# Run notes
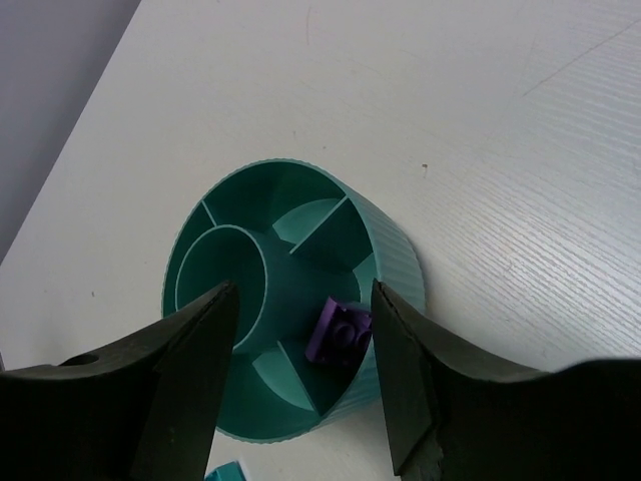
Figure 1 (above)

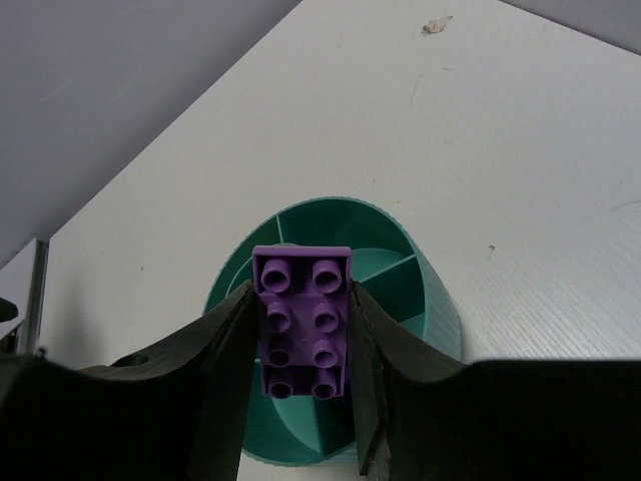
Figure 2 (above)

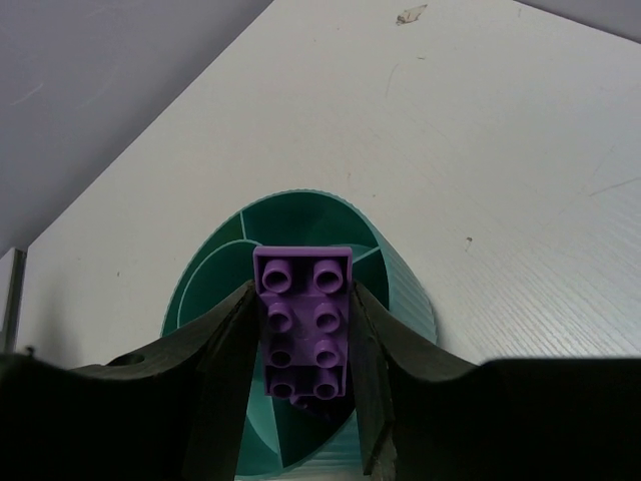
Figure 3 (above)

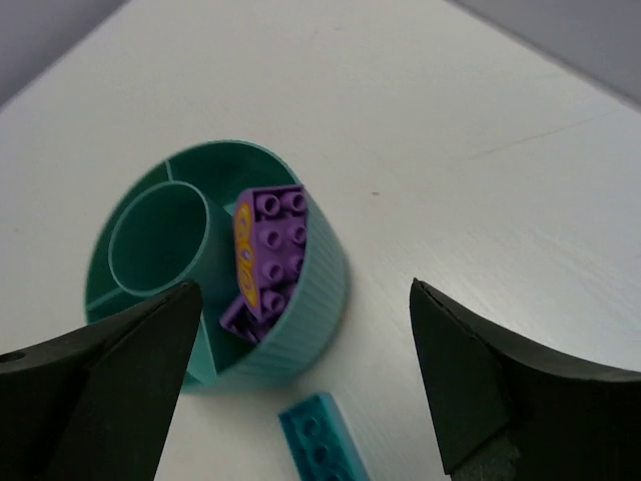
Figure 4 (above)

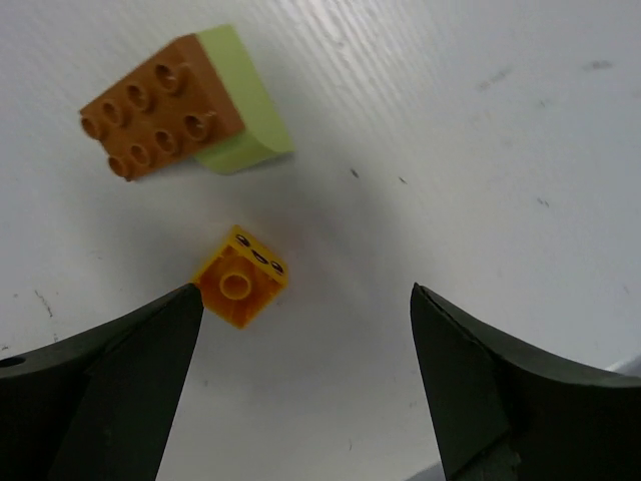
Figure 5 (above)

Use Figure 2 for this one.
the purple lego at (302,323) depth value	5.4 inches
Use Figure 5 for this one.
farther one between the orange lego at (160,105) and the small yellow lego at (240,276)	the small yellow lego
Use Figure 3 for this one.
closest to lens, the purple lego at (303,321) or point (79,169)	the purple lego at (303,321)
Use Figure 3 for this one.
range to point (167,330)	9.3 inches
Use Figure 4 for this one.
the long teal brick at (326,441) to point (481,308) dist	4.9 inches
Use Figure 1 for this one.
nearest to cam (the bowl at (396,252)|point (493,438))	point (493,438)
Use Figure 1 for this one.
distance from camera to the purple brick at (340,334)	7.9 inches
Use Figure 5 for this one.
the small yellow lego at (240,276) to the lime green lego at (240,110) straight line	2.7 inches
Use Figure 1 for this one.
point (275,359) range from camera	10.8 inches
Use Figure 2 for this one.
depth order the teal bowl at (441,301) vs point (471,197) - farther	point (471,197)
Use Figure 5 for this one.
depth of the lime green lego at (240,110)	5.1 inches
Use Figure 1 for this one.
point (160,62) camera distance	18.9 inches
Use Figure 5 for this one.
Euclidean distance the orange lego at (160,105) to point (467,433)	5.1 inches
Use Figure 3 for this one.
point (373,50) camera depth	15.9 inches
